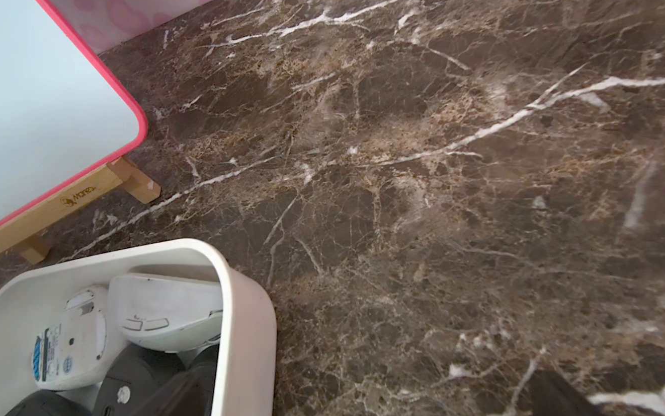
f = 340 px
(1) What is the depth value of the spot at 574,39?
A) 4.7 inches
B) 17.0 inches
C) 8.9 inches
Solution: C
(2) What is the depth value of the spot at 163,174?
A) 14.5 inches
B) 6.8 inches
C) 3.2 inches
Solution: A
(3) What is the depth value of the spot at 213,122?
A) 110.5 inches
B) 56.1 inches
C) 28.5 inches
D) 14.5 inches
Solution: D
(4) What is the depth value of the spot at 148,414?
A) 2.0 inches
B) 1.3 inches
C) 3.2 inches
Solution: C
